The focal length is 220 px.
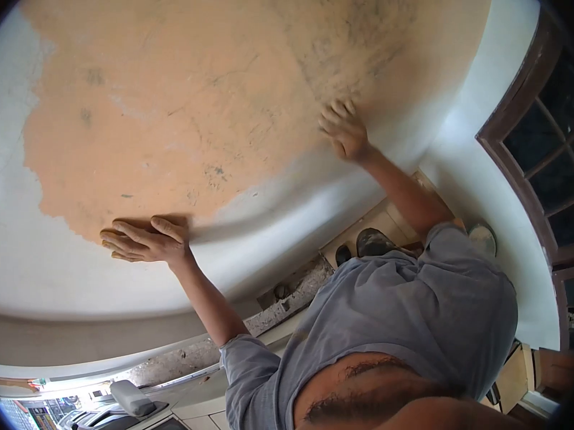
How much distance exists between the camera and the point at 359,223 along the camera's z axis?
5.039 feet

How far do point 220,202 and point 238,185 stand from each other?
1.74 inches

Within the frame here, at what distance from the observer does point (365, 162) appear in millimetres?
412

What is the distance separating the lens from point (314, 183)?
20.68 inches

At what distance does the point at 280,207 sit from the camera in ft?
1.780

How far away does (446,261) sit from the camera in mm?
220

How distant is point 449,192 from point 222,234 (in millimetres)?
1672

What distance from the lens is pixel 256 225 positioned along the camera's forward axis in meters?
0.559

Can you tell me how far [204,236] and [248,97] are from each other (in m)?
0.293

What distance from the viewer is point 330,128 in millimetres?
354

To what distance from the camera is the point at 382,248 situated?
68.3 centimetres

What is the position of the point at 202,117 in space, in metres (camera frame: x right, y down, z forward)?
(-0.094, -0.110, 0.216)

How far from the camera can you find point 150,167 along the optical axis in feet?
0.718

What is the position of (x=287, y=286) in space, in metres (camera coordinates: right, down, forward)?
(0.005, 0.595, 1.762)

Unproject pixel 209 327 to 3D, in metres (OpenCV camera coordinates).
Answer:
(-0.158, 0.233, 0.388)

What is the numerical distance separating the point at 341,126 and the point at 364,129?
2.16 inches

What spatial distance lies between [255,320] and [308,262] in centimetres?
72.0
